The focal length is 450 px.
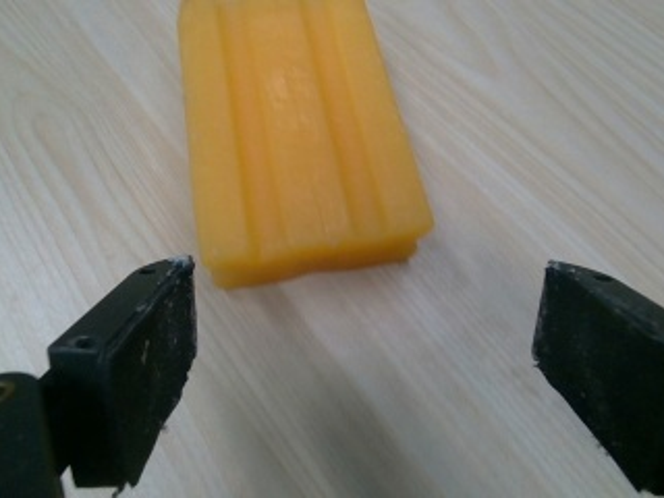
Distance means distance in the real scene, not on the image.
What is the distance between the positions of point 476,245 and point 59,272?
0.492 ft

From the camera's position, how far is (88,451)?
6.4cm

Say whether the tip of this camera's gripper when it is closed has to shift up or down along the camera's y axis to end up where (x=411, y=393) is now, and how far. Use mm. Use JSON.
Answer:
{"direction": "down", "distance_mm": 41}

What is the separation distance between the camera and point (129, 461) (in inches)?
2.64

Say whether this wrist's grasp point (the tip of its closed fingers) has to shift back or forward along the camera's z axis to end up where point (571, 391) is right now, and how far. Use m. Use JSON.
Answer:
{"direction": "back", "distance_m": 0.027}

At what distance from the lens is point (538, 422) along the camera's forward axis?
0.486 ft

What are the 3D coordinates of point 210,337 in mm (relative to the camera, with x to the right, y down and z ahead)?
(-41, 30, 150)

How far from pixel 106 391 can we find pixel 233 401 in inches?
3.43

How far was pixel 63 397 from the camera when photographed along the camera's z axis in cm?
6.1

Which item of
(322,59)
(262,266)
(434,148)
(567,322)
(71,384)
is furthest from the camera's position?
(434,148)

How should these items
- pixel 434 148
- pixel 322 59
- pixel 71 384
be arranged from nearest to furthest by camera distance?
pixel 71 384
pixel 322 59
pixel 434 148

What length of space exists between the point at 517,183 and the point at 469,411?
0.089 meters

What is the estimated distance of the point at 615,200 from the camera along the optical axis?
17.9cm

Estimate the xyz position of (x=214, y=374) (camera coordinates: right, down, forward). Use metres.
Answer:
(-0.038, 0.041, 0.146)

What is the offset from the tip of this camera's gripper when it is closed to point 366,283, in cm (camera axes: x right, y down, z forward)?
(0.6, 0.6, 4.8)

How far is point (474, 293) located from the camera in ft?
0.533

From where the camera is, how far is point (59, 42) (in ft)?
0.623

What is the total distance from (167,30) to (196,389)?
0.154 m

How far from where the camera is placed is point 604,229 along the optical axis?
0.174 m

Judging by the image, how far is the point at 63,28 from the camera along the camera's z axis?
0.193 metres

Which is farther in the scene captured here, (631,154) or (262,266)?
(631,154)

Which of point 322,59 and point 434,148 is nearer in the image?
point 322,59

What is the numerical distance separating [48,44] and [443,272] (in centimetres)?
19.0

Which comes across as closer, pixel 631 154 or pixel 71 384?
pixel 71 384

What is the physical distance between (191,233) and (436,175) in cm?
9.6

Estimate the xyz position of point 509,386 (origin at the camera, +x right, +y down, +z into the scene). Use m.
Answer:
(0.059, 0.046, 0.152)

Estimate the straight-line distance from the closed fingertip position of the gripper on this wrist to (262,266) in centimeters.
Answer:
3.6
